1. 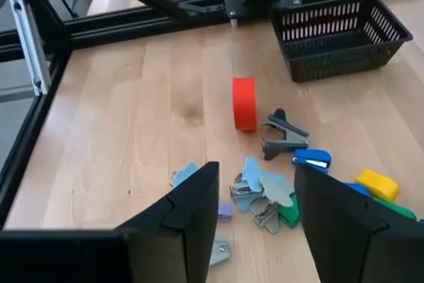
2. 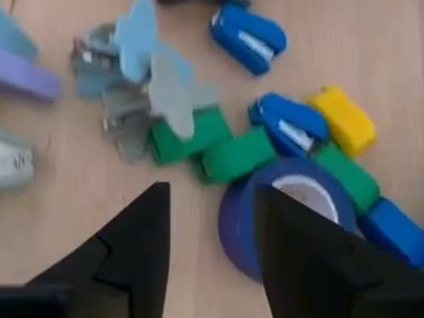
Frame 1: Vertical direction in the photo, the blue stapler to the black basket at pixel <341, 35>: up.
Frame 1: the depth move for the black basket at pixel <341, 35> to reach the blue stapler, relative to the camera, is closer
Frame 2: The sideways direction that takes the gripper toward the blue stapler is right.
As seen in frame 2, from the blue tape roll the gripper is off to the left.
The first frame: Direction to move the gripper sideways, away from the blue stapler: left.
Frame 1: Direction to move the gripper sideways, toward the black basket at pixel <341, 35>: right.
